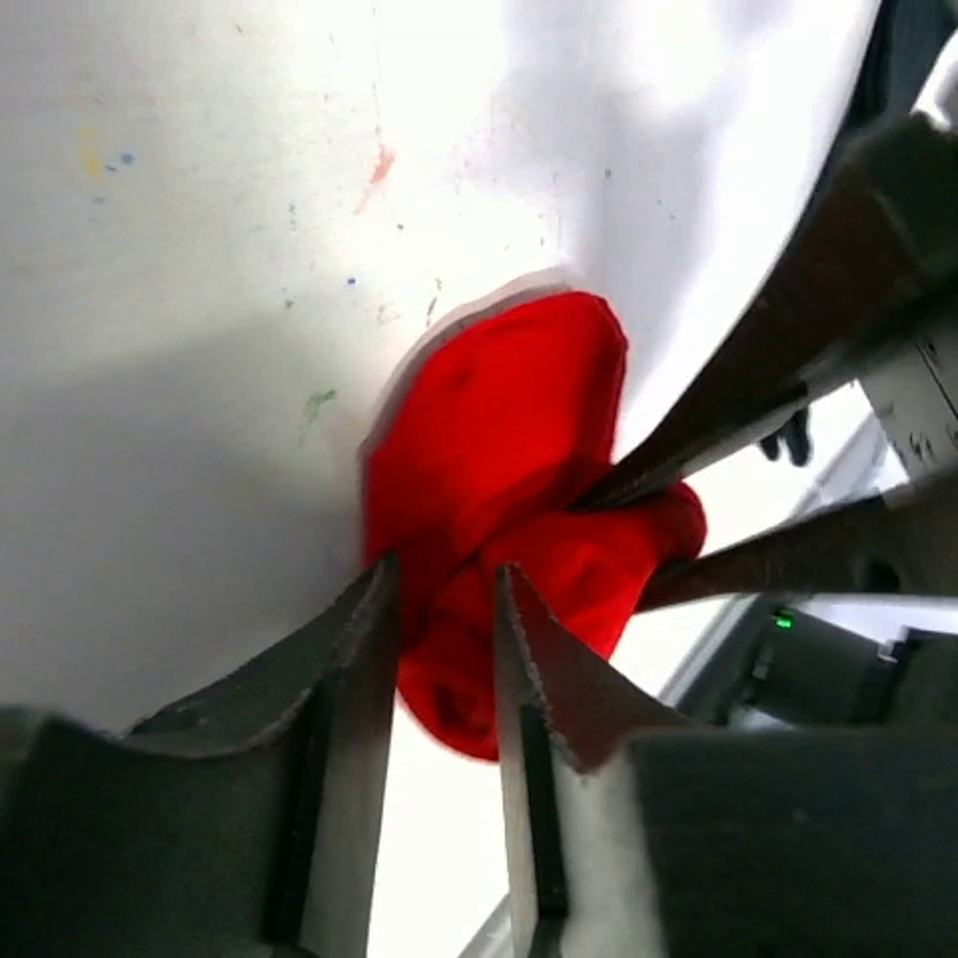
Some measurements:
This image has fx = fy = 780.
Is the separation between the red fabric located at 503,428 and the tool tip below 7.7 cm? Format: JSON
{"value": true}
